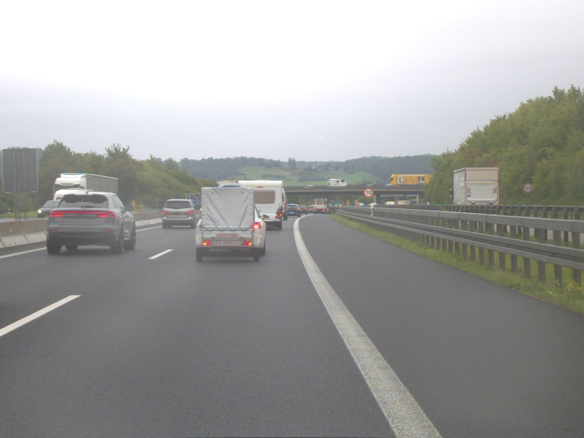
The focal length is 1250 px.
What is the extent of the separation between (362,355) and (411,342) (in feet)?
4.36

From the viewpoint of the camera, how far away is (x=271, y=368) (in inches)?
438

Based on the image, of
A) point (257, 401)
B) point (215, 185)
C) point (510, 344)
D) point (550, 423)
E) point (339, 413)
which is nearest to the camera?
point (550, 423)

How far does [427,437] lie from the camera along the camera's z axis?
8053 mm

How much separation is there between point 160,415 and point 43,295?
10.9m

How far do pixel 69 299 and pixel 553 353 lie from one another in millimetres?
8485

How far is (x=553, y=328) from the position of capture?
49.6 ft

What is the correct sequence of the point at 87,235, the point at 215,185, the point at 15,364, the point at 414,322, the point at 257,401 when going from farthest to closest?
the point at 87,235
the point at 215,185
the point at 414,322
the point at 15,364
the point at 257,401

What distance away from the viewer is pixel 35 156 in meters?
46.3

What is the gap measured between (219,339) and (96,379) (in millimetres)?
3159

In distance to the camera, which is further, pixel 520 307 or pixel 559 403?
pixel 520 307

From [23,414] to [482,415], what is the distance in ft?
10.7

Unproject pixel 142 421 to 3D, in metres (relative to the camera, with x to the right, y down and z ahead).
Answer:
(-1.03, 1.39, 8.65)

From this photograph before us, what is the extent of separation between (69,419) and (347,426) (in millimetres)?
1897

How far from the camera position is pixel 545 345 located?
1310cm

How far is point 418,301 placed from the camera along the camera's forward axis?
61.2 feet

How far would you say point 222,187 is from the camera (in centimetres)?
2917

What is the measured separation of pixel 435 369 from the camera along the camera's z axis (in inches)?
449

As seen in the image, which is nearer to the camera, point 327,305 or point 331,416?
point 331,416

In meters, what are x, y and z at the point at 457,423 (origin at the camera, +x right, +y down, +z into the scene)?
(1.14, 1.40, 8.66)

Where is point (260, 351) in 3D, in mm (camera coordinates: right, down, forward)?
(-318, 1312, 12475)

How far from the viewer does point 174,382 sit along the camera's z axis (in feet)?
33.8

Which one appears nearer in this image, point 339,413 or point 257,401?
point 339,413
